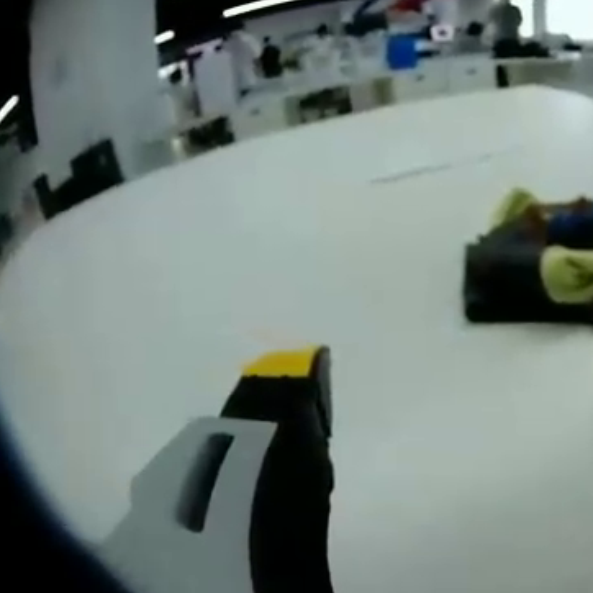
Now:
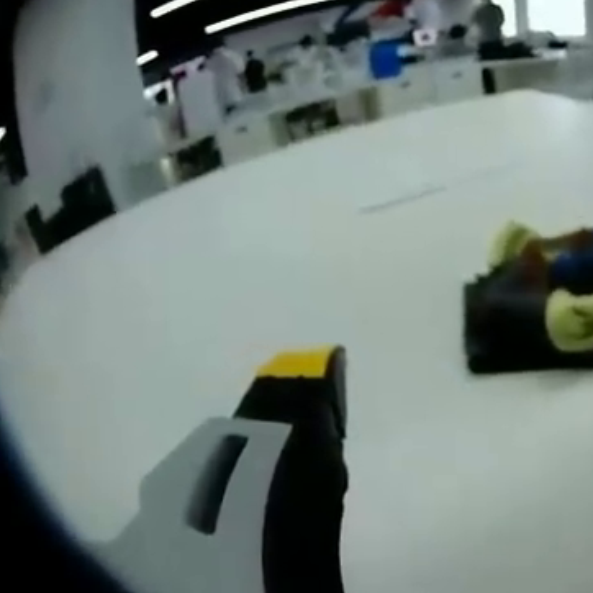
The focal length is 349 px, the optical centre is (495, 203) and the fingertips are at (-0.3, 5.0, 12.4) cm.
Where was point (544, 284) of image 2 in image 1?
[542, 240]
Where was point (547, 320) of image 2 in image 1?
[543, 269]
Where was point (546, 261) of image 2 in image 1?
[545, 221]
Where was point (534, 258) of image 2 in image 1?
[534, 219]
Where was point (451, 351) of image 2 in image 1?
[449, 306]
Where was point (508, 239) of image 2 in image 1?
[510, 204]
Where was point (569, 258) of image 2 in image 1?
[566, 217]
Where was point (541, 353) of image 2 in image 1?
[537, 305]
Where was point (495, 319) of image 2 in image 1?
[494, 269]
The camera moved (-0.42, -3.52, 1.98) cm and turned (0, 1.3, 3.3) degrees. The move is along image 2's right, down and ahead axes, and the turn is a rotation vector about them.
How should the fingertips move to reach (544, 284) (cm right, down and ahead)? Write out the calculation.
In image 1: (542, 240)
Lens distortion: small
Corrected for the turn = (542, 240) rotated by (0, -1.3, -3.3) degrees = (536, 237)
Parallax in y = 237 - 284 = -47 px
Pixels from centre = 237 - 203 = 34 px
Depth = (focal length * move down - pixels from centre * move ahead) / parallax = (349 * (-3.52) - 34 * 1.98) / (-47) = (-1228.48 - 67.32) / (-47) = -1295.8 / (-47) = 27.6 cm
Right of the camera ~ 4.0 cm
Down from the camera ~ 6.6 cm
Offset = (right, down, depth) - fingertips = (4.0, 6.6, 27.6) - (-0.3, 5.0, 12.4) = (4.3, 1.6, 15.2) cm
Is that point where the fingertips would close? no
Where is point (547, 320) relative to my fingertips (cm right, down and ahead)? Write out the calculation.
In image 1: (543, 269)
Lens distortion: too large to triangulate
Depth by eye ~ 23.5 cm
Right of the camera ~ 3.7 cm
Down from the camera ~ 8.3 cm
Offset = (right, down, depth) - fingertips = (3.7, 8.3, 23.5) - (-0.3, 5.0, 12.4) = (4.0, 3.3, 11.1) cm
Is that point where the fingertips would close? no
